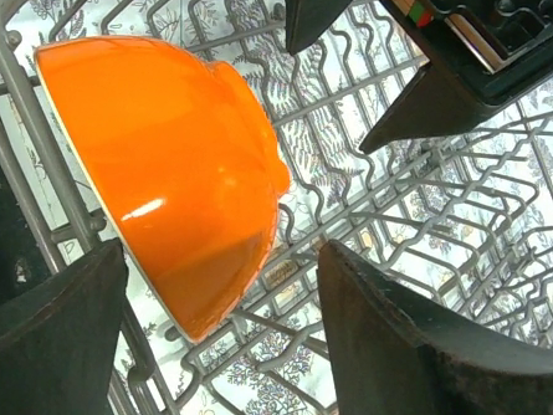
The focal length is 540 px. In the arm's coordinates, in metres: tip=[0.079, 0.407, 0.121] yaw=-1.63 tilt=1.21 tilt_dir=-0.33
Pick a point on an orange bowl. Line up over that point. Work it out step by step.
Orange bowl: at (168, 129)
Spot straight below the gripper: (211, 253)
Gap right in the image: about -0.017 m
Gap up in the image: about 0.032 m
Image right, in the arm's axes = (cos(yaw), sin(yaw)) = (cos(-1.63), sin(-1.63)) = (-0.059, -0.998)
Image up, in the arm's axes = (-sin(yaw), cos(yaw)) = (0.998, -0.059)
Move = gap right * image right + gap up * image up = -0.017 * (-0.059, -0.998) + 0.032 * (0.998, -0.059) = (0.033, 0.015) m
Goal = tip + move = (0.079, 0.407) + (0.033, 0.015) = (0.112, 0.422) m
Length of the move = sqrt(0.033^2 + 0.015^2) = 0.036 m
Already lined up (within 0.02 m)? 0.036 >= 0.02, so no
